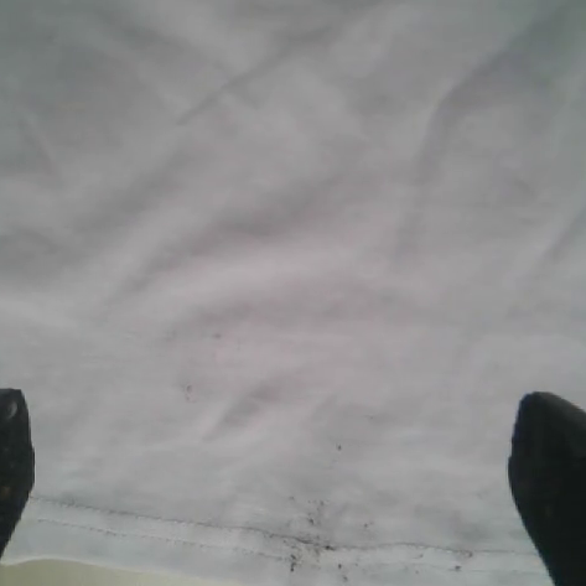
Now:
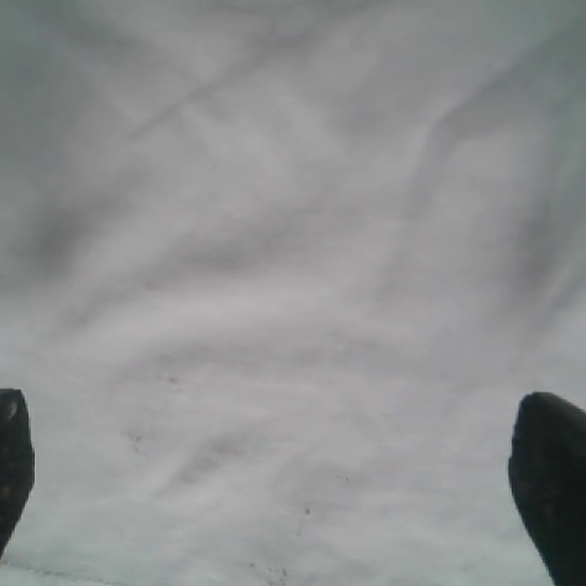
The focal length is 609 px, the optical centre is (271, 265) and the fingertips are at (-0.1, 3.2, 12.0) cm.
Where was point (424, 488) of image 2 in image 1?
[440, 423]
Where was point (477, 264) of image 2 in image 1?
[478, 224]
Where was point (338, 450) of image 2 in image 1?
[363, 392]
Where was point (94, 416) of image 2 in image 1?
[150, 371]
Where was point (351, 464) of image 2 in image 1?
[375, 404]
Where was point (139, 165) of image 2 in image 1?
[183, 148]
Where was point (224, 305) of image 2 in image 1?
[259, 267]
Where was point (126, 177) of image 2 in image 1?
[172, 159]
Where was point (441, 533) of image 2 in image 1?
[457, 463]
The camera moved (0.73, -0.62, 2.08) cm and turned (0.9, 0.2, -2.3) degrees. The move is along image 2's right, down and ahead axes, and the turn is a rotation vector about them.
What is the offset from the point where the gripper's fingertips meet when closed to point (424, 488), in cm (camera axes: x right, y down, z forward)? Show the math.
In image 1: (440, 423)
Lens distortion: small
Corrected for the turn = (440, 423) rotated by (-0.9, -0.2, 2.3) degrees = (432, 440)
Parallax in y = 440 − 488 = -48 px
Pixels from centre = 440 − 265 = 175 px
Depth = (focal length × move down − pixels from centre × move ahead) ÷ parallax = (609 × (-0.62) − 175 × 2.08) ÷ (-48) = (-377.58 − 364) ÷ (-48) = -741.58 ÷ (-48) = 15.4 cm
Right of the camera = (x − centre x) × depth ÷ focal length = (424 − 271) × 15.4 ÷ 609 = 3.9 cm
Down from the camera = (y − centre y) × depth ÷ focal length = (488 − 265) × 15.4 ÷ 609 = 5.6 cm
Offset = (right, down, depth) − fingertips = (3.9, 5.6, 15.4) − (-0.1, 3.2, 12.0) = (4.0, 2.4, 3.4) cm
If I closed now, would that point be between the fingertips? no
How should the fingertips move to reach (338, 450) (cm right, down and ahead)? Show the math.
In image 1: (363, 392)
Lens distortion: small
Corrected for the turn = (363, 392) rotated by (-0.9, -0.2, 2.3) degrees = (356, 406)
Parallax in y = 406 − 450 = -44 px
Pixels from centre = 406 − 265 = 141 px
Depth = (focal length × move down − pixels from centre × move ahead) ÷ parallax = (609 × (-0.62) − 141 × 2.08) ÷ (-44) = (-377.58 − 293.28) ÷ (-44) = -670.86 ÷ (-44) = 15.2 cm
Right of the camera = (x − centre x) × depth ÷ focal length = (338 − 271) × 15.2 ÷ 609 = 1.7 cm
Down from the camera = (y − centre y) × depth ÷ focal length = (450 − 265) × 15.2 ÷ 609 = 4.6 cm
Offset = (right, down, depth) − fingertips = (1.7, 4.6, 15.2) − (-0.1, 3.2, 12.0) = (1.8, 1.4, 3.2) cm
If I closed now, would that point be between the fingertips? no
